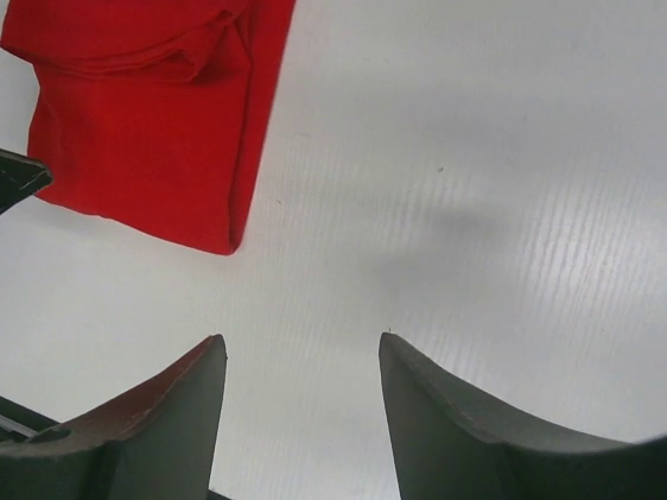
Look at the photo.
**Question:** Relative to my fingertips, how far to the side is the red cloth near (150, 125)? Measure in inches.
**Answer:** 4.0 in to the left.

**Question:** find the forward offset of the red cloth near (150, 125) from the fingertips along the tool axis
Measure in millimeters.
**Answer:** 194 mm.

